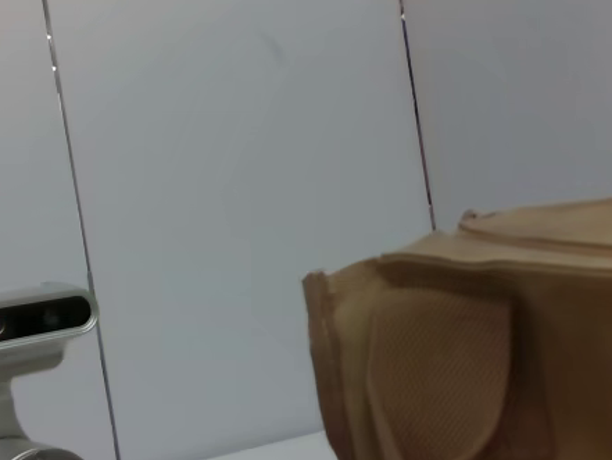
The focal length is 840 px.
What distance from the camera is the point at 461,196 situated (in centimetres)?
95.1

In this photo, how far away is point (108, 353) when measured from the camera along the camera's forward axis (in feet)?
2.76

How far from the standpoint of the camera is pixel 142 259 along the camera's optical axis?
0.86 meters

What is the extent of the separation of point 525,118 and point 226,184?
31.3 cm

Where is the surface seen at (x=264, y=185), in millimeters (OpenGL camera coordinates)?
(-45, 48, -911)

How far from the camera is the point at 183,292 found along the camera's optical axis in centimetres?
87.2

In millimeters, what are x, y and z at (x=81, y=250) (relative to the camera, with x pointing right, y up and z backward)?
(-226, -21, -835)

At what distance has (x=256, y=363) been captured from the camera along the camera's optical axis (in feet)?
2.95

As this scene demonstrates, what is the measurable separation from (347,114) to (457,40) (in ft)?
0.46

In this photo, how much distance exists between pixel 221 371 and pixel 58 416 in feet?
0.56

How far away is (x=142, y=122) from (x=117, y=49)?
7.8 centimetres

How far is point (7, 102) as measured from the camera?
32.11 inches

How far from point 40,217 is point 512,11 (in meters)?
0.51

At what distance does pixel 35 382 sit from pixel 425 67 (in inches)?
21.40

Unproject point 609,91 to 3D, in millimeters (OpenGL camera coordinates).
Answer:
(276, 126, -793)

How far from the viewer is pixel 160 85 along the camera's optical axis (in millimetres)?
873

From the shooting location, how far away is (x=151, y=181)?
86.5cm

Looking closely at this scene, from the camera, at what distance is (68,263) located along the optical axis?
2.725 ft
